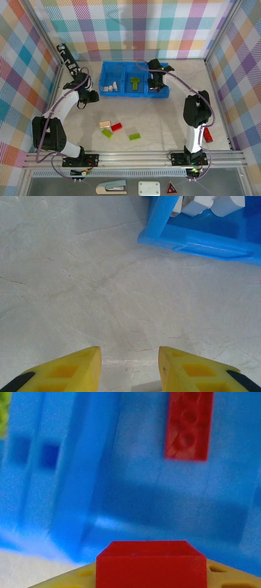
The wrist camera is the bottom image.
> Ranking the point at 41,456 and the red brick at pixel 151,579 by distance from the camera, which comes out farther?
The point at 41,456.
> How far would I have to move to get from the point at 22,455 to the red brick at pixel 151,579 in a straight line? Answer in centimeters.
Around 6.3 centimeters.
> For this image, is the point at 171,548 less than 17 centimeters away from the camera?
Yes.
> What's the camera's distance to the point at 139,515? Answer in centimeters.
Around 19.8 centimeters.
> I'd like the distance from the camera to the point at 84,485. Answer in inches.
Around 5.2 inches.
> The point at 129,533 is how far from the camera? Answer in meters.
Around 0.197 meters.
